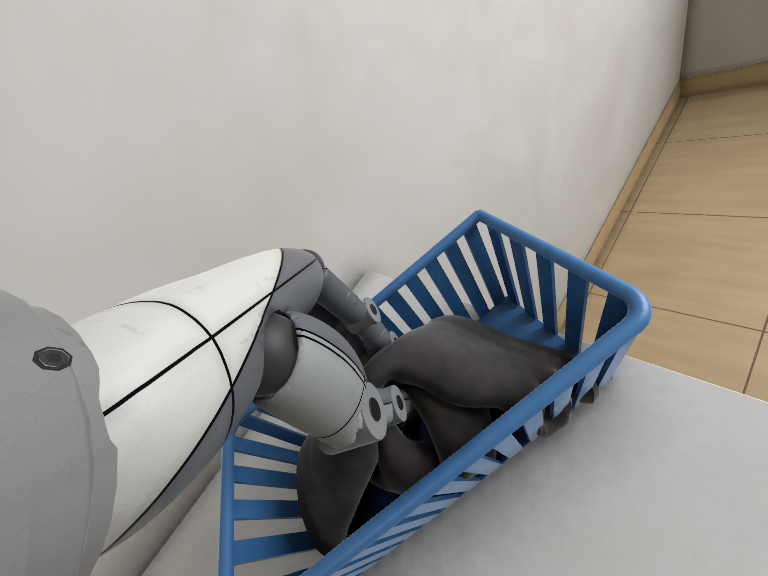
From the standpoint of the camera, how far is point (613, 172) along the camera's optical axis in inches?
38.11

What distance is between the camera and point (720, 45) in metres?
1.078

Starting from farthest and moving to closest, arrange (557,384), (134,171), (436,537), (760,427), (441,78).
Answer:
(441,78) → (134,171) → (436,537) → (760,427) → (557,384)

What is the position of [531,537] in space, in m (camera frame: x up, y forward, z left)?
(-0.141, 0.168, -0.083)

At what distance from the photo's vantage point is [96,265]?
0.233 metres

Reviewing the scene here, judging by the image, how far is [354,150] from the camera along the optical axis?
1.153ft

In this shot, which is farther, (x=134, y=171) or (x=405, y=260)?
(x=405, y=260)

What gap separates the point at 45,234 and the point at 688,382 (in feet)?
1.404

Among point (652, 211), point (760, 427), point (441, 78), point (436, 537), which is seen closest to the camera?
point (760, 427)

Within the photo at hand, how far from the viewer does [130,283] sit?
0.248 m

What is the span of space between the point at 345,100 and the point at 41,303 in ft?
1.061

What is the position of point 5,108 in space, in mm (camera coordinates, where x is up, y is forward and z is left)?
(114, 188, 240)

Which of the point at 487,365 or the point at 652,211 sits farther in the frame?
the point at 652,211

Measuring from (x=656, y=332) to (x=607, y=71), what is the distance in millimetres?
709

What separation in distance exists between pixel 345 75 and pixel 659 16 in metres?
1.196

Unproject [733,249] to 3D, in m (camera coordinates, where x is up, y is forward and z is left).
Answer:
(0.111, 0.852, -1.004)

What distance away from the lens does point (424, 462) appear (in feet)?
0.551

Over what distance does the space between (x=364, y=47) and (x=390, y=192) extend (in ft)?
0.519

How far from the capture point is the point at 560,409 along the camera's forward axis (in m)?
0.166

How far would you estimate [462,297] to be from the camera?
1.888ft

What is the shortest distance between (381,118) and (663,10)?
46.99 inches

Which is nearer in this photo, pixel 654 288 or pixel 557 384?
pixel 557 384

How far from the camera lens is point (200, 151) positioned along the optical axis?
257 mm
